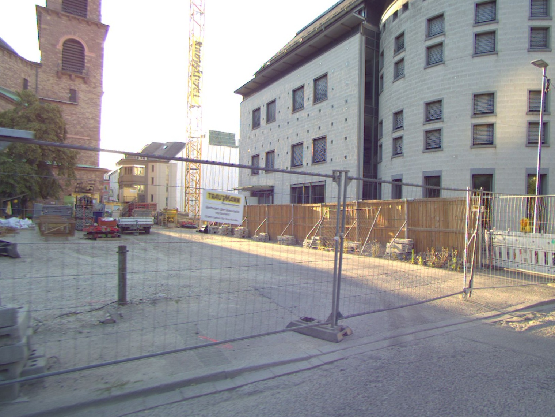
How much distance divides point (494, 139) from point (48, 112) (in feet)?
113

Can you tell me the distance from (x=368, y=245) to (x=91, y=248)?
9542 mm

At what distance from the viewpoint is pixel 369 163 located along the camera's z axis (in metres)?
20.0

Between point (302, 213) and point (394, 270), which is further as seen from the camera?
point (302, 213)

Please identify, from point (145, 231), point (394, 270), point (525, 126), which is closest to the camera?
point (394, 270)

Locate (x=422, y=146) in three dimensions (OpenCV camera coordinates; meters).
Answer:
(6.52, -2.69, 16.11)

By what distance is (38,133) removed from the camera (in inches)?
1237

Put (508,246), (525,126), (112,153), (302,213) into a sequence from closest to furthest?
(112,153) < (508,246) < (525,126) < (302,213)

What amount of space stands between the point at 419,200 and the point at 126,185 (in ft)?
220

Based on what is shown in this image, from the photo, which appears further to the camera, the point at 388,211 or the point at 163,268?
the point at 388,211

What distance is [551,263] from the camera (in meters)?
8.85

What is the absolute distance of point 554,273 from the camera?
8.35 meters

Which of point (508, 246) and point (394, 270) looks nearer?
point (394, 270)

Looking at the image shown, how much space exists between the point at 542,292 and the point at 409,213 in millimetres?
5384

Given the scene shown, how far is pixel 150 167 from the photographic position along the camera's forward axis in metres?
80.1

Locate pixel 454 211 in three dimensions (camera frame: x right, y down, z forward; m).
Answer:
(5.39, 0.08, 10.92)

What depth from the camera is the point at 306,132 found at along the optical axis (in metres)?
22.8

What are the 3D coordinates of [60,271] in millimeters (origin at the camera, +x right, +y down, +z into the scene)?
(-4672, 1300, 7797)

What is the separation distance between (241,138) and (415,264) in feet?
76.5

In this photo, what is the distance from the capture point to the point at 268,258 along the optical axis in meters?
10.3

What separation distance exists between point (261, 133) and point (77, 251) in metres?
18.7

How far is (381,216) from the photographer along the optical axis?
13.5 meters

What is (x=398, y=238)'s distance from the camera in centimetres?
1224
